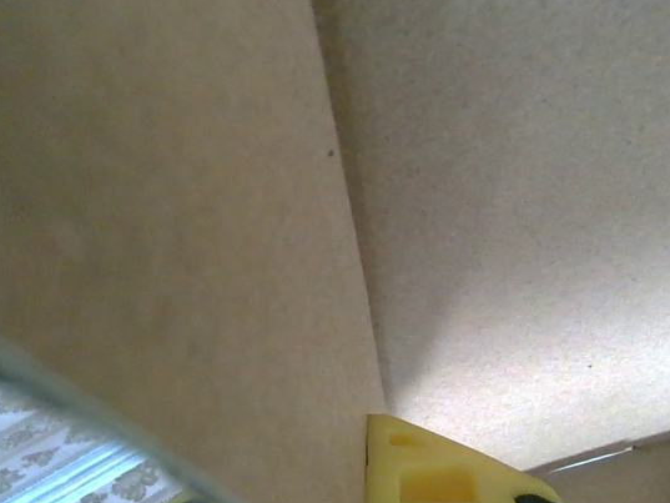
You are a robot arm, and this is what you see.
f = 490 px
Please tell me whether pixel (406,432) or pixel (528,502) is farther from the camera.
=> Pixel (406,432) is further.
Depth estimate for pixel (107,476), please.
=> Somewhere near 71.3 centimeters.
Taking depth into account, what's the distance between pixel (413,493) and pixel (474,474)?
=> Roughly 1.0 centimeters in a straight line.
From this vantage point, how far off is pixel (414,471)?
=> It's roughly 7.1 centimeters from the lens.
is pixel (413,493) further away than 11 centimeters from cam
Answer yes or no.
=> no
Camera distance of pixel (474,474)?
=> About 6.8 centimeters.
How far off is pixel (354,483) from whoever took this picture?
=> Approximately 6.9 centimeters.
